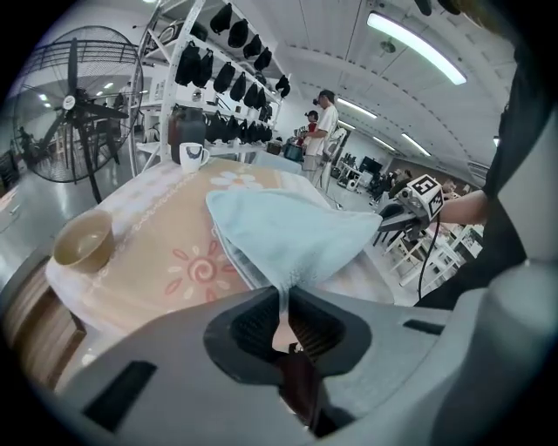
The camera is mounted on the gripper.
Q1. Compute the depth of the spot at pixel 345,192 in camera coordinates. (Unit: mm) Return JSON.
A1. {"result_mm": 4071}

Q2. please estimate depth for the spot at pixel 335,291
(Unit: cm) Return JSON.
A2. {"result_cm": 20.4}

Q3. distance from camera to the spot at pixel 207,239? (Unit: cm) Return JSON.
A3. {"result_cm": 21.8}

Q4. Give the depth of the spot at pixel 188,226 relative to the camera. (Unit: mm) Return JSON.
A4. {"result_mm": 226}

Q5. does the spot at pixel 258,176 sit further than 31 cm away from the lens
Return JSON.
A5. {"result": true}

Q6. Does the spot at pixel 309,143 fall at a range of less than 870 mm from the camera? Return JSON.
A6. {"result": false}

